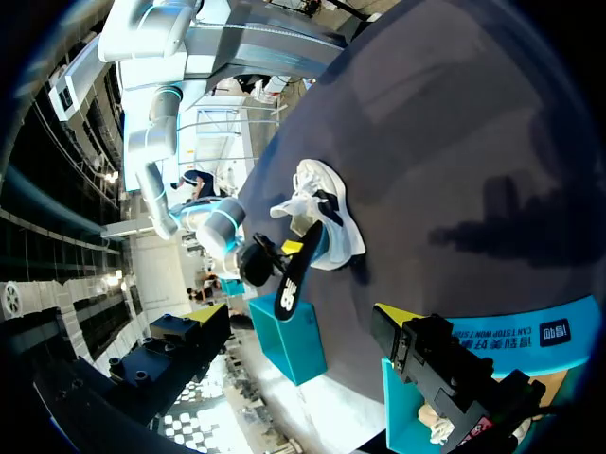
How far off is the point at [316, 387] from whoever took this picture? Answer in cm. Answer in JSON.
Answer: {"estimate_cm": 246.9}
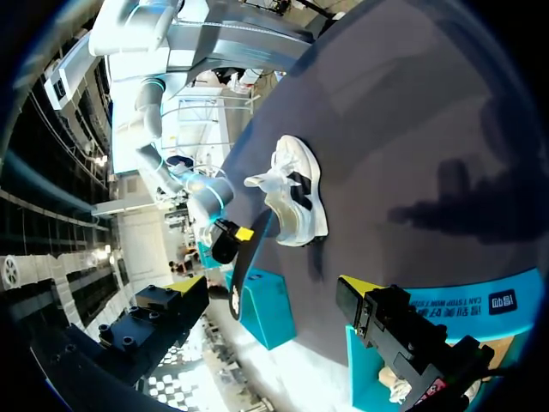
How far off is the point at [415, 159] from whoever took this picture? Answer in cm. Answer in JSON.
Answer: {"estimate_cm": 23.0}
